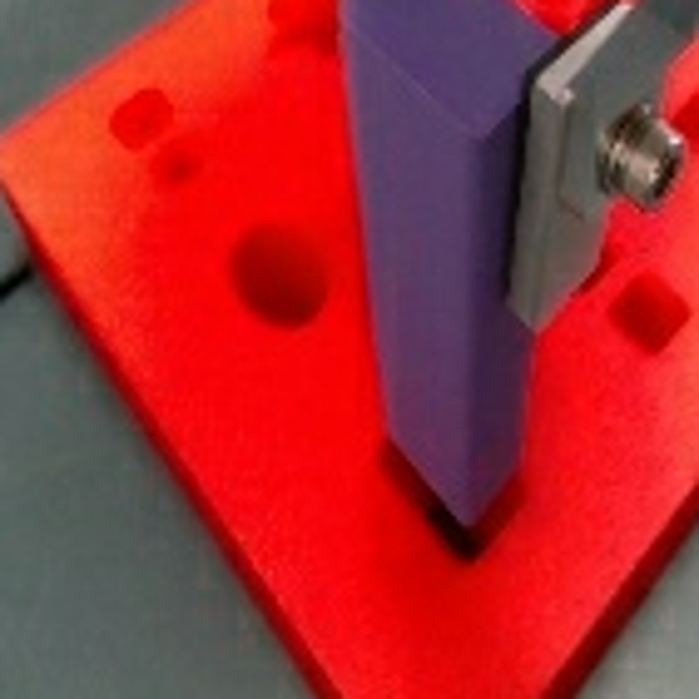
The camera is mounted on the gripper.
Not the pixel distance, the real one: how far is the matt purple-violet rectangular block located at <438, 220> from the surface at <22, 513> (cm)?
20.5
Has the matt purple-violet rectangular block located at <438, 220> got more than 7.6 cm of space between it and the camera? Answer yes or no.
yes
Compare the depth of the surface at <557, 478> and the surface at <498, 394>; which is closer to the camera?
surface at <498, 394>
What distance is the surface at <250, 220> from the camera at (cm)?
25.5
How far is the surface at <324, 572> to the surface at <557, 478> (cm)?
6.4
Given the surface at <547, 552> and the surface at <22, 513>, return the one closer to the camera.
surface at <547, 552>
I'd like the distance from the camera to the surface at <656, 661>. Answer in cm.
22.5
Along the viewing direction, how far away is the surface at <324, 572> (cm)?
19.7
